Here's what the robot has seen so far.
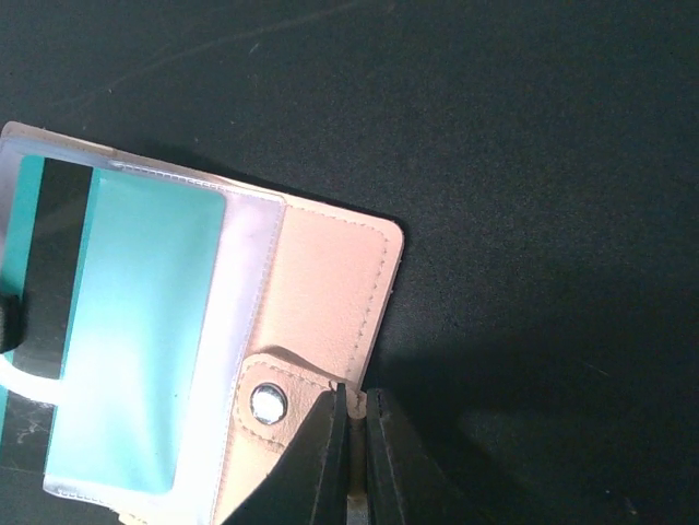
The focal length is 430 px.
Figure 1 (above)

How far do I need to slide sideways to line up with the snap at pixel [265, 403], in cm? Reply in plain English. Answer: The left/right displacement of the snap at pixel [265, 403] relative to the tool tip is 2.2 cm left.
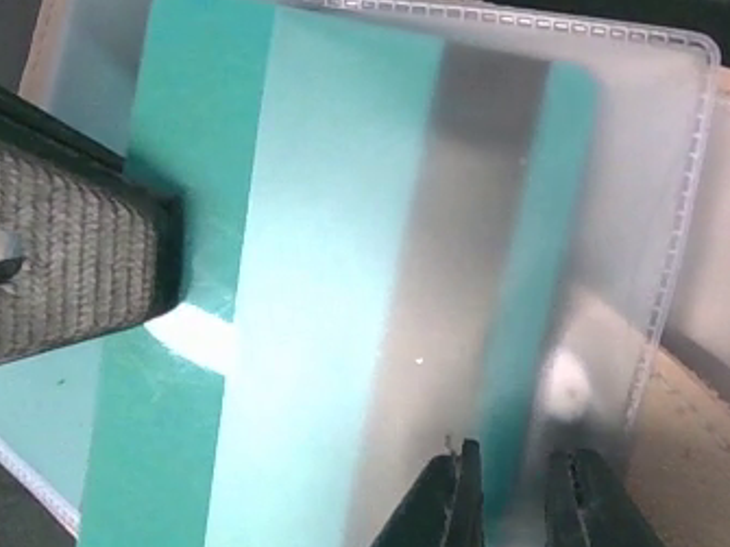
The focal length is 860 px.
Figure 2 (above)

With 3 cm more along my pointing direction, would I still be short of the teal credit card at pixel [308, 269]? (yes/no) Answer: no
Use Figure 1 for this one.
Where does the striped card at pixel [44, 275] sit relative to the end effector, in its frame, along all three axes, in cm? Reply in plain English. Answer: The hand-frame displacement from the fingertips to the striped card at pixel [44, 275] is 8.5 cm left, 1.9 cm up and 2.9 cm forward.
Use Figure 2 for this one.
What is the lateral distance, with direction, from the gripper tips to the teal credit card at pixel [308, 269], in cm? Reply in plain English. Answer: The left-right offset of the teal credit card at pixel [308, 269] with respect to the end effector is 2.5 cm left.
